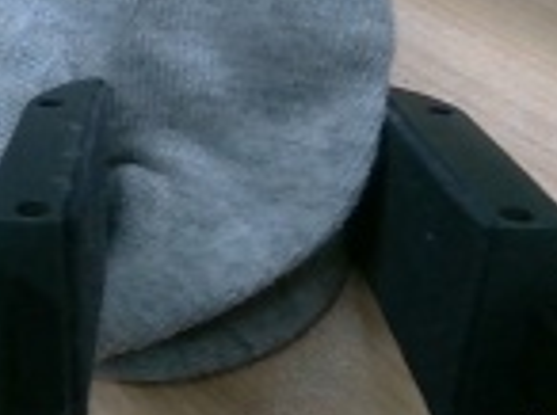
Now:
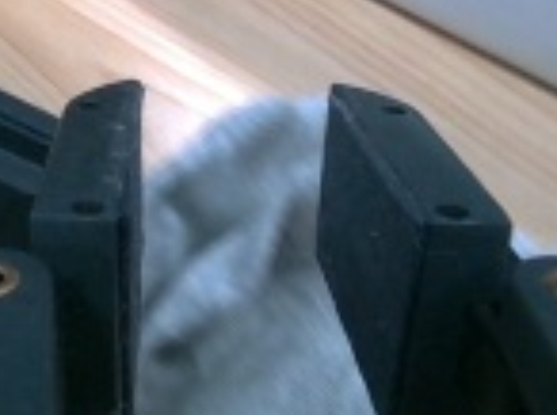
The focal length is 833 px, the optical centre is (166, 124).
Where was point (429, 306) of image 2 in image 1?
on the gripper
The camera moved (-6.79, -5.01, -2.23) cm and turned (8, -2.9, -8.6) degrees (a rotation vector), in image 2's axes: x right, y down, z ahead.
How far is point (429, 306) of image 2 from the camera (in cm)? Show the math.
In image 1: it moves with the camera, so can't triangulate
Depth ≈ 7.2 cm
